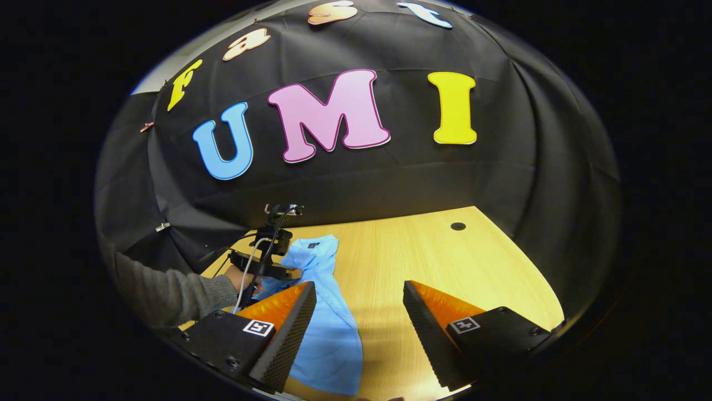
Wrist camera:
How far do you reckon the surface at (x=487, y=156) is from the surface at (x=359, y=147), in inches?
18
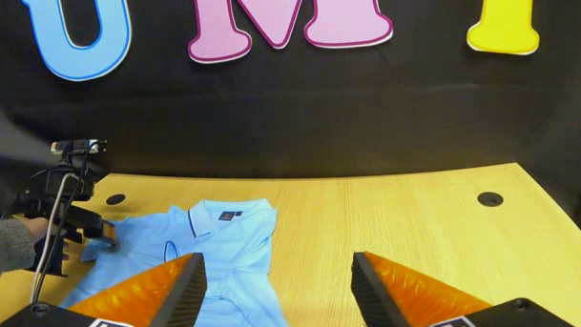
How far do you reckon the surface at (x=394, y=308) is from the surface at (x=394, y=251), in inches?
14
